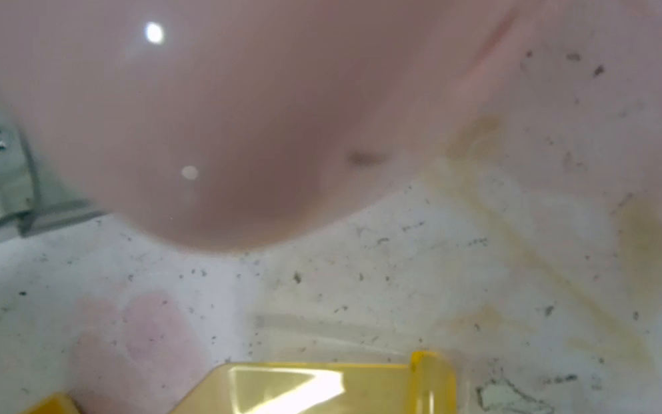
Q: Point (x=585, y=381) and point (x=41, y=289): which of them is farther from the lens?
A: point (x=41, y=289)
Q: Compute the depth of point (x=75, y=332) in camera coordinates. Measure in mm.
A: 149 millimetres
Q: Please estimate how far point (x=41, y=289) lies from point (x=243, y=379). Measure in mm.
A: 65 millimetres
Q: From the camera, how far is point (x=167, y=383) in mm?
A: 140 millimetres
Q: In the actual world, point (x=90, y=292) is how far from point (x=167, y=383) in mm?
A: 32 millimetres
